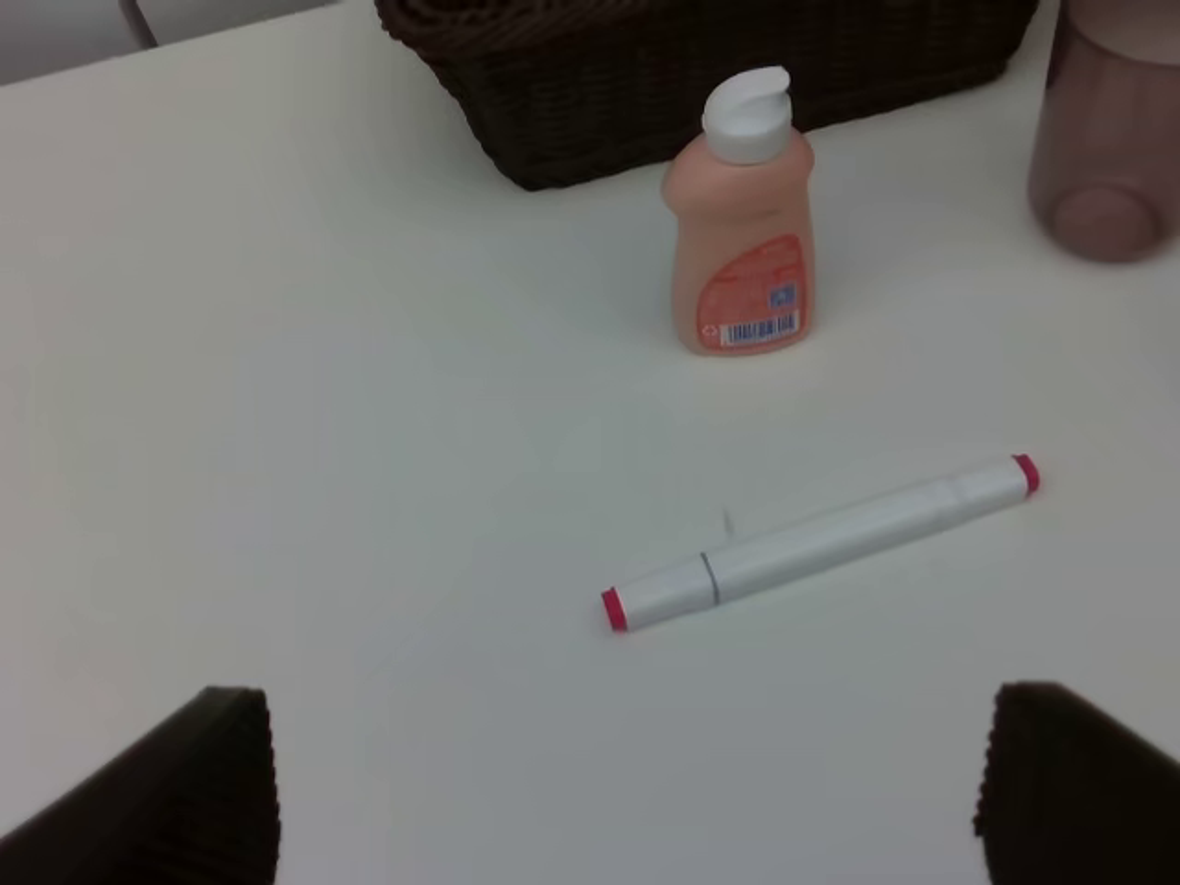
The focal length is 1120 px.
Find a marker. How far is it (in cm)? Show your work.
Location: (819, 542)
Endpoints: (607, 614), (1036, 471)
Span in pixels = sqrt((1036 - 607)**2 + (614 - 471)**2) = 452 px
Real span ~ 15.6 cm
Distance = focal length * real span / span in pixels = 1120 * 15.6 / 452 = 38.7 cm
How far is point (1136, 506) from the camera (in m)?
0.391
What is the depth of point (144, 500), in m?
0.434
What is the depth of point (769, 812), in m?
0.343
